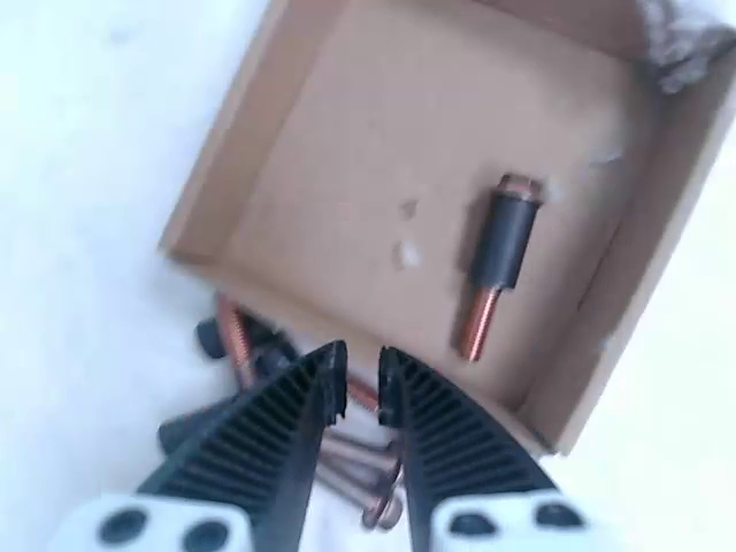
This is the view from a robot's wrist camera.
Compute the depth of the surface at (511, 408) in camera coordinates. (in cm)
20.9 cm
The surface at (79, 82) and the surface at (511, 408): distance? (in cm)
22.5 cm
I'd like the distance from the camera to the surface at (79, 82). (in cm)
22.0 cm
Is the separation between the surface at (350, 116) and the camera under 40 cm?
yes
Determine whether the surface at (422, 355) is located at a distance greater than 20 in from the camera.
no
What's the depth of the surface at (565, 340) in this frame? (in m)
0.203 m
